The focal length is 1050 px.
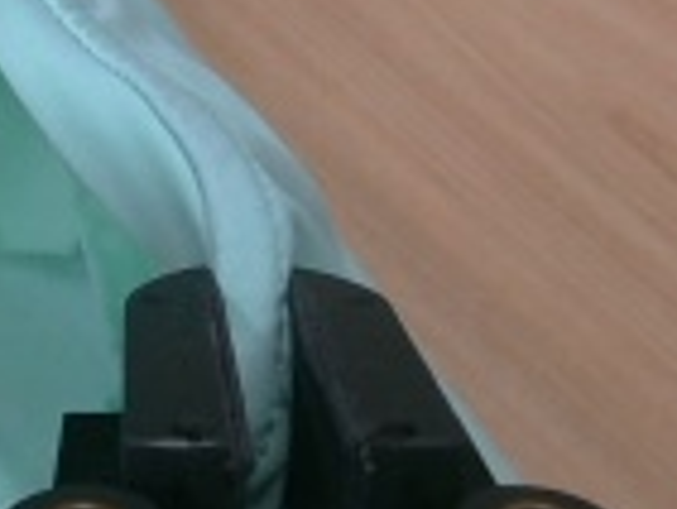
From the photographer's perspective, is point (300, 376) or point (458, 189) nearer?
point (300, 376)

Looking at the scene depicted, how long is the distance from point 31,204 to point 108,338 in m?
0.04

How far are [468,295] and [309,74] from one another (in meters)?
0.07

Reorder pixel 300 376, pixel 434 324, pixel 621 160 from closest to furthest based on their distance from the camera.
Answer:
1. pixel 300 376
2. pixel 434 324
3. pixel 621 160

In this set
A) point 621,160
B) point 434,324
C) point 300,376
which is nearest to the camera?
point 300,376

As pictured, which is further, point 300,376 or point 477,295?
point 477,295

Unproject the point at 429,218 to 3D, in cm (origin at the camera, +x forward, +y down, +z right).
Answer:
(24.6, -0.8, 1.9)

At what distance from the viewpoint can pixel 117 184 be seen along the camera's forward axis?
0.348ft

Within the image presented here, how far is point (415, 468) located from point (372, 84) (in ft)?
0.66

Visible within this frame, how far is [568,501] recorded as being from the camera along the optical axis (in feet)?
0.24

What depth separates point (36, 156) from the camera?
22.3cm

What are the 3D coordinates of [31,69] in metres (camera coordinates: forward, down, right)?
(0.113, -0.021, -0.034)

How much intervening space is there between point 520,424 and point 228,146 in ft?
0.45

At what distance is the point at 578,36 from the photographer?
282 millimetres

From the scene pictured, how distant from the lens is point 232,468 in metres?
0.07

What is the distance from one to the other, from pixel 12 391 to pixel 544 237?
0.406ft

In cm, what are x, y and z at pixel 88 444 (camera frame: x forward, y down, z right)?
(8.3, 1.6, -2.0)

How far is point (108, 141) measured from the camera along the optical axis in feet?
0.35

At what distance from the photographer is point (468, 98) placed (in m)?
0.27

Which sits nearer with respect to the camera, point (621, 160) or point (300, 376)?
point (300, 376)

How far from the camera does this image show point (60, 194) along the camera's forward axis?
22.4 centimetres

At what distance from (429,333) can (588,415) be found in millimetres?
36

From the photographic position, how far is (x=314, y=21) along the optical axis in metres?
0.27
